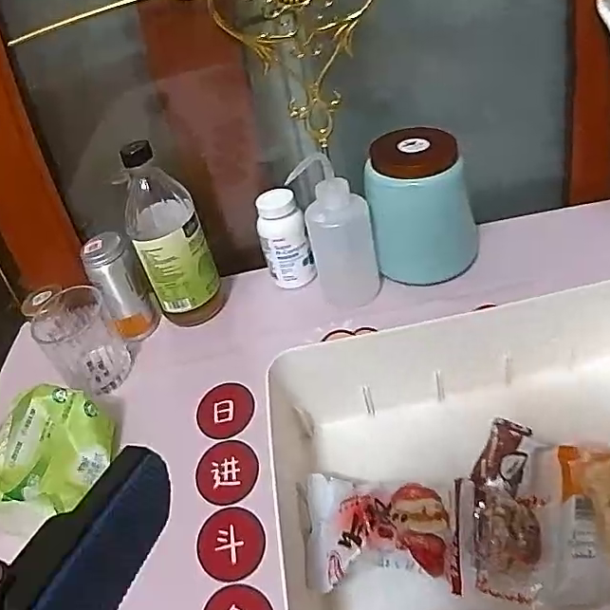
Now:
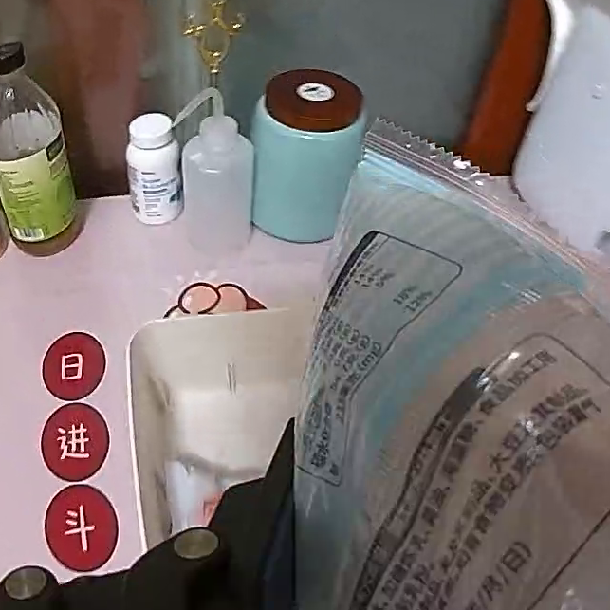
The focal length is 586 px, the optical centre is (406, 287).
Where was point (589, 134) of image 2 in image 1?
out of view
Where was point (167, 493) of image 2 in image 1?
[307, 501]
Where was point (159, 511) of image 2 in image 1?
[299, 519]
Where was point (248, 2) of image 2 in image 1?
[342, 83]
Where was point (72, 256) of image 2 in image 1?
[220, 324]
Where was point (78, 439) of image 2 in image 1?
[230, 470]
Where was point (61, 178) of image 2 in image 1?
[201, 254]
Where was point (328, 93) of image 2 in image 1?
[425, 144]
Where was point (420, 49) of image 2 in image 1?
[505, 95]
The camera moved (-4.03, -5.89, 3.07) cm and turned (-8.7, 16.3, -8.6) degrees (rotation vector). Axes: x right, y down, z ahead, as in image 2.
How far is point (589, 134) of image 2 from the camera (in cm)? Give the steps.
In image 1: out of view, so can't triangulate
Estimated depth: about 50.7 cm
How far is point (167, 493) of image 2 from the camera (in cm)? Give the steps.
In image 1: (307, 501)
Lens distortion: too large to triangulate
Estimated depth: about 33.1 cm
